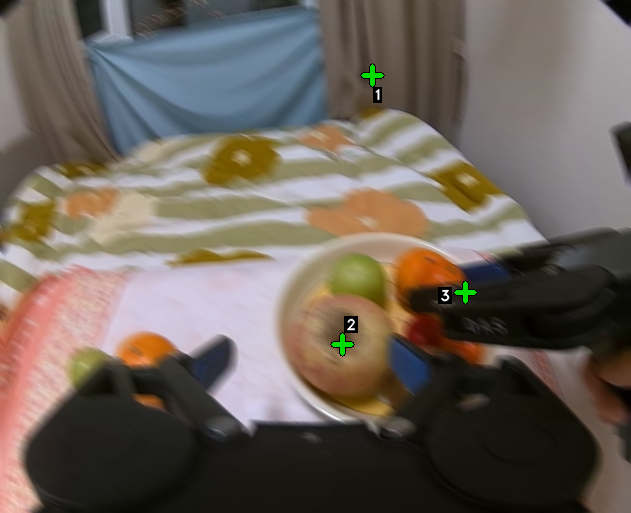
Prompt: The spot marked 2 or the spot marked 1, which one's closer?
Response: the spot marked 2

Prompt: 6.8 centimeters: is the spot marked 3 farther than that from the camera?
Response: yes

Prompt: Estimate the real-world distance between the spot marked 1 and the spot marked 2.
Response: 109.7 centimeters

